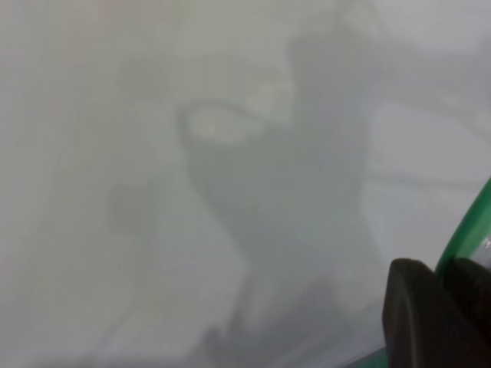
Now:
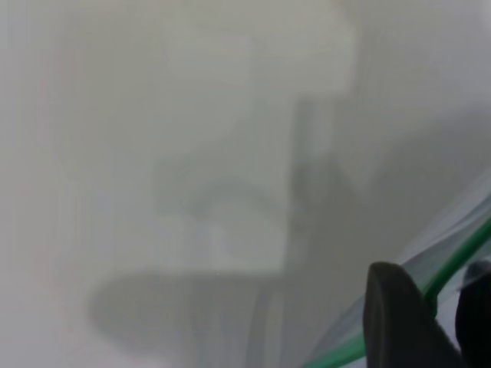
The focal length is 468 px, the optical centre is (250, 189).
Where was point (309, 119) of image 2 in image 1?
[149, 235]
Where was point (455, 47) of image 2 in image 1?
[280, 172]
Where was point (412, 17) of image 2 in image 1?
[245, 145]
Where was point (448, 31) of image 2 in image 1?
[274, 158]
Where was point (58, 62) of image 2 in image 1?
out of view
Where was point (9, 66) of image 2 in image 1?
out of view
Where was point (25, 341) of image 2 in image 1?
out of view
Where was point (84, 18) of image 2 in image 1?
out of view
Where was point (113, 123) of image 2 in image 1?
out of view
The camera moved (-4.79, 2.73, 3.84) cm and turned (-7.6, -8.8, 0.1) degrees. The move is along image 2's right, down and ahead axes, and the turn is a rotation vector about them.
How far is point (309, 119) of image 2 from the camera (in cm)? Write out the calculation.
Match in image 1: (149, 235)
Lens distortion: small
Without the rotation = (149, 235) rotated by (7.6, 8.8, -0.1) degrees = (223, 172)
Parallax in x = 223 - 309 = -86 px
Pixels from centre = 223 - 250 = -27 px
Depth = (focal length × move right - pixels from centre × move ahead) / parallax = (468 × (-4.79) - (-27) × 3.84) / (-86) = (-2241.72 - (-103.68)) / (-86) = -2138.04 / (-86) = 24.9 cm
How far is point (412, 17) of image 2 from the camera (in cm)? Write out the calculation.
Match in image 1: (245, 145)
Lens distortion: small
Without the rotation = (245, 145) rotated by (7.6, 8.8, -0.1) degrees = (318, 80)
Parallax in x = 318 - 412 = -94 px
Pixels from centre = 318 - 250 = 68 px
Depth = (focal length × move right - pixels from centre × move ahead) / parallax = (468 × (-4.79) - 68 × 3.84) / (-94) = (-2241.72 - 261.12) / (-94) = -2502.84 / (-94) = 26.6 cm
